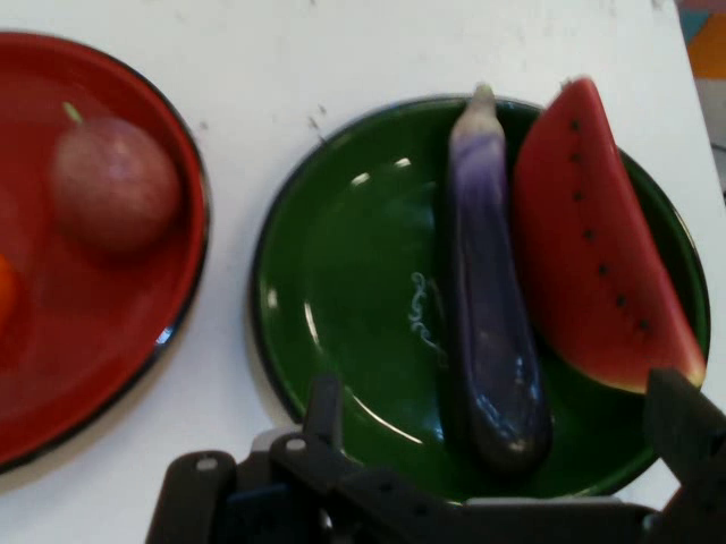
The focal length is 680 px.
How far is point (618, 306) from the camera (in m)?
0.29
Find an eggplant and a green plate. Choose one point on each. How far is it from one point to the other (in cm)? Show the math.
Eggplant: at (497, 373), depth ≈ 31.9 cm
Green plate: at (346, 303), depth ≈ 35.4 cm
Gap in the image plane ≈ 7.8 cm
Depth gap = 35.4 - 31.9 = 3.5 cm
Distance = √(gap in the image plane² + depth gap²) = √(7.8² + 3.5²) = 8.5 cm
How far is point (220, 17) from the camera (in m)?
0.43
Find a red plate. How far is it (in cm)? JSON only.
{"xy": [94, 320], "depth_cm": 34.4}
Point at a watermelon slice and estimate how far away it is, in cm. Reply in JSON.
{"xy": [604, 305], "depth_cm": 30.0}
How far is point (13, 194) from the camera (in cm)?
37.0
